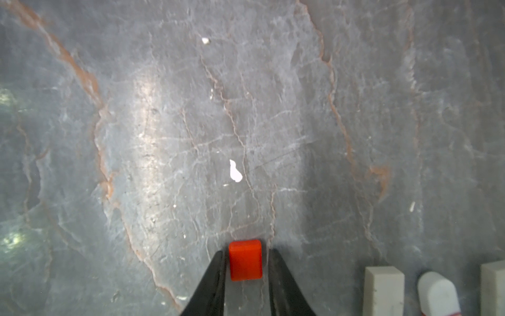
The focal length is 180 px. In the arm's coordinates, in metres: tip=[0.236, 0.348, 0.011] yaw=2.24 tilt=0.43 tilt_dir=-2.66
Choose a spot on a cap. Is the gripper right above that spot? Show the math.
Cap: pixel (245, 259)
Spot straight below the gripper: (248, 258)
Error right in the image: about -0.002 m
Error up in the image: about 0.001 m
Image right, in the arm's axes = (cos(yaw), sin(yaw)) = (cos(2.24), sin(2.24)) = (-0.620, 0.784)
Image up, in the arm's axes = (-sin(yaw), cos(yaw)) = (-0.784, -0.620)
Move = error right * image right + error up * image up = -0.002 * (-0.620, 0.784) + 0.001 * (-0.784, -0.620) = (0.000, -0.002) m
Goal = tip + move = (0.236, 0.348) + (0.000, -0.002) = (0.236, 0.346) m
Distance to move = sqrt(0.000^2 + (-0.002)^2) = 0.002 m
Lined up (within 0.02 m)? 0.002 < 0.02, so yes
